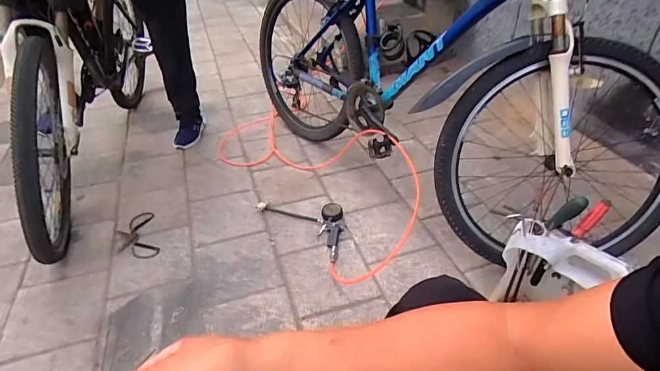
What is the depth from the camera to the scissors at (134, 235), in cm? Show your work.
Edges: (140, 213), (140, 258)
True span parallel to the image plane ~ 15.3 cm
Span in pixels = 258 - 213 = 45 px
Focal length ~ 410 px
Distance from the camera = focal length * true span / span in pixels = 410 * 15.3 / 45 = 139.4 cm
